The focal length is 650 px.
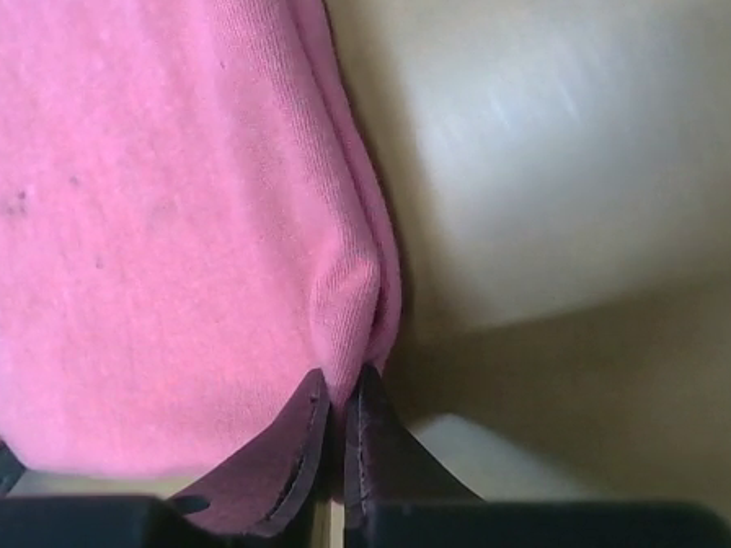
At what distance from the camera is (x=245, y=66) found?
131mm

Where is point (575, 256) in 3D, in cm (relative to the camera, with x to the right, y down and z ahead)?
(3.8, -0.3, 11.6)

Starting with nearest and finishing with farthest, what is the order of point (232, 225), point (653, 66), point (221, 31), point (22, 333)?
point (653, 66)
point (221, 31)
point (232, 225)
point (22, 333)

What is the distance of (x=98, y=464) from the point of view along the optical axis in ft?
0.714

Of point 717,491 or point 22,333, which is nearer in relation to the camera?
point 717,491

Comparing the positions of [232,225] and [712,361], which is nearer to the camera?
[712,361]

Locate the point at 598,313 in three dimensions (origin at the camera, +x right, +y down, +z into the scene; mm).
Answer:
(42, 7, 116)

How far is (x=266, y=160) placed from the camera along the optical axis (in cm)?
13.8

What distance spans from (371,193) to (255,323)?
4.7 centimetres

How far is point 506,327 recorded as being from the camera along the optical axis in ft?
0.419

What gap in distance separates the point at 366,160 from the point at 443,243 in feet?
0.076

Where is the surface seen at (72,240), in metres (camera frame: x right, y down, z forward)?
(-0.086, -0.010, 0.190)

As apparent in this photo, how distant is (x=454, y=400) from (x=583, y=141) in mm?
62

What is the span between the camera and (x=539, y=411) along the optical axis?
0.129m

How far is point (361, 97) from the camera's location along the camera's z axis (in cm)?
13.1

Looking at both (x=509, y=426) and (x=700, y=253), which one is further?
(x=509, y=426)

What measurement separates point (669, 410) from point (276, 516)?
0.080 metres

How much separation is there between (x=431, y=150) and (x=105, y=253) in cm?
10.5

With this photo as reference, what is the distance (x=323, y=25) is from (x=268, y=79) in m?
0.015

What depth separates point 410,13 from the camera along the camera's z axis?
0.120 m

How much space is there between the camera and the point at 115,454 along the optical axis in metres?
0.210

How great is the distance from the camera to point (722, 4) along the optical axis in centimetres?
9.2

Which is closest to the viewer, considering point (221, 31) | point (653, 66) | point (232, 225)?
point (653, 66)
